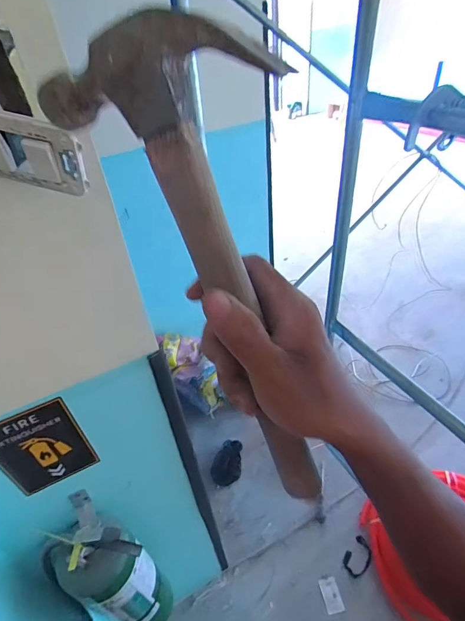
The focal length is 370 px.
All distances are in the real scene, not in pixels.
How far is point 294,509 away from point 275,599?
10.88 inches

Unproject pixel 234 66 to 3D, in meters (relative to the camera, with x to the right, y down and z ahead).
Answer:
(0.007, -0.982, 1.477)

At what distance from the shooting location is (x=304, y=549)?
126.5 centimetres

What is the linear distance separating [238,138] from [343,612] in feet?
6.000

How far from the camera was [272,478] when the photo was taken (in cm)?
141.0

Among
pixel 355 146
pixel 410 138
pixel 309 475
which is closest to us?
pixel 309 475

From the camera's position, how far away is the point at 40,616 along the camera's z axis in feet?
2.360

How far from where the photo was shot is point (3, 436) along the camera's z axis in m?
0.525

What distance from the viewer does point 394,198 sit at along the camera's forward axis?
167.8 centimetres

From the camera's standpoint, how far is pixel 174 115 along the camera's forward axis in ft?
0.560

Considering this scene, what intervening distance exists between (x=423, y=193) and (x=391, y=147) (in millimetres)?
232

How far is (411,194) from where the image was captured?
1.569 meters

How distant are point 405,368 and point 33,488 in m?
1.848

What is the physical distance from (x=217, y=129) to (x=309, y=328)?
1661 millimetres

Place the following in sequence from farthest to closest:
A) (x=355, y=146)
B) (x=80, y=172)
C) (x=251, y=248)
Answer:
(x=251, y=248) > (x=355, y=146) > (x=80, y=172)

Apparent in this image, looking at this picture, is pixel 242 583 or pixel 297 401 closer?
pixel 297 401

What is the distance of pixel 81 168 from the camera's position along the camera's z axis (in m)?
0.319

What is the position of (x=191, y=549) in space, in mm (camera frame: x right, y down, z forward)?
(-141, 820, 1248)

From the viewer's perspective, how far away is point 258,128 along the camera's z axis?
163.8 cm

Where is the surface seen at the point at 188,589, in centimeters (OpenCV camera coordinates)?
(-14.7, 93.1, 121.3)

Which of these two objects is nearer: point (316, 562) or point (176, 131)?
point (176, 131)

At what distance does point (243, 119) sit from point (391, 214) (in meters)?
0.805

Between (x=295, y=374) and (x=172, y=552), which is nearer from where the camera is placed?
(x=295, y=374)
